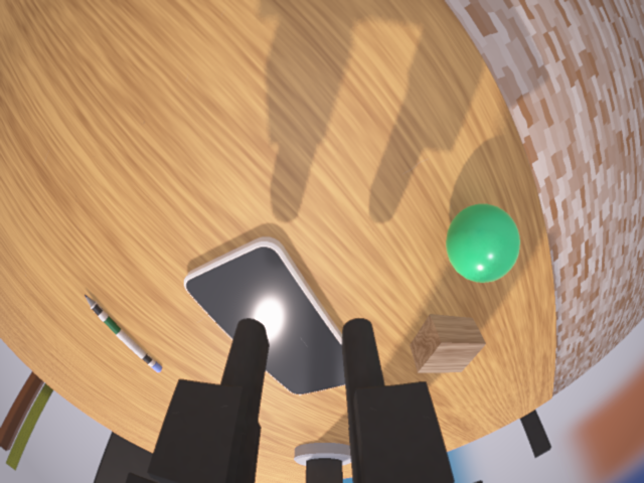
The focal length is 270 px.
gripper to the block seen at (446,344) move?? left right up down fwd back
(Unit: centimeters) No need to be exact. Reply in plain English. Move 9 cm to the right, 3 cm down and 2 cm forward.
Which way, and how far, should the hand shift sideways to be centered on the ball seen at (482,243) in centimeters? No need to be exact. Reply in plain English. 8 cm to the right.
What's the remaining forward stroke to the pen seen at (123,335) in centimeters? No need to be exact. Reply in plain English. The pen seen at (123,335) is 4 cm ahead.
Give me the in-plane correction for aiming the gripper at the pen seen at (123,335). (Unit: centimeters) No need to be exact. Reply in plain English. Roughly 17 cm to the left and 7 cm down.
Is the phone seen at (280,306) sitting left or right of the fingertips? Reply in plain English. Easy: left.
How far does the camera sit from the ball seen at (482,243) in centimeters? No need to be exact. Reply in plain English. Close to 10 cm.
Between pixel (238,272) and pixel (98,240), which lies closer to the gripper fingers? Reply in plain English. Pixel (238,272) is nearer.
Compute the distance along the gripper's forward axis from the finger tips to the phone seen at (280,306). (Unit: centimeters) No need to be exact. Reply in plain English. Close to 3 cm.
